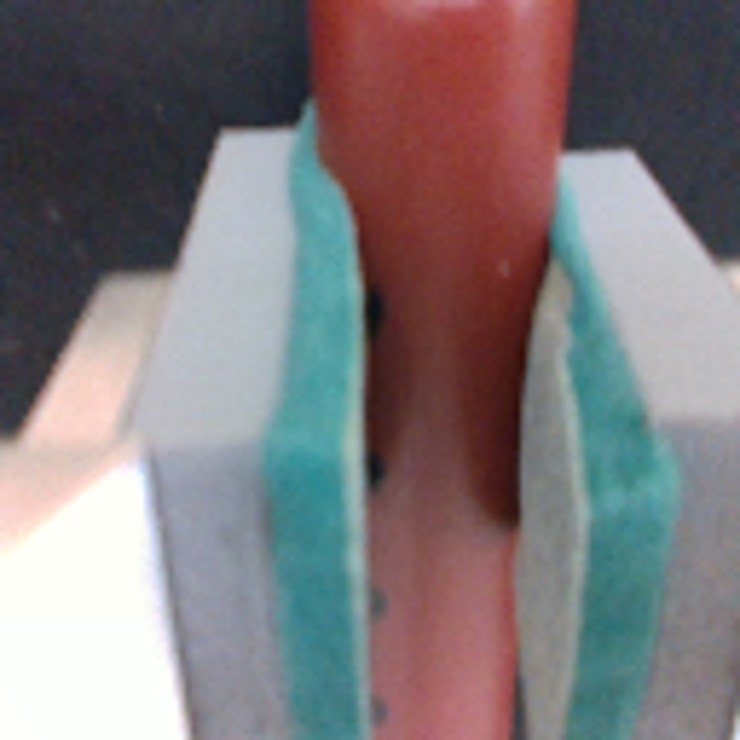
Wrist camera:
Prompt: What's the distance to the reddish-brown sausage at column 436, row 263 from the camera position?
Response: 7.3 cm.

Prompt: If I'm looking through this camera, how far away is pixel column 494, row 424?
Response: 8.0 cm.

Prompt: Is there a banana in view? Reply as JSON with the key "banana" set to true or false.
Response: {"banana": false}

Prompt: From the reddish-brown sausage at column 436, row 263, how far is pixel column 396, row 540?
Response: 2.7 cm.

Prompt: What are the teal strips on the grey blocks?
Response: They look like soft pads lining the gripper's jaws.

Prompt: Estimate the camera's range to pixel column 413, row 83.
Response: 6.7 cm.

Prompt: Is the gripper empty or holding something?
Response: It has a reddish-brown, rounded object between its jaws.

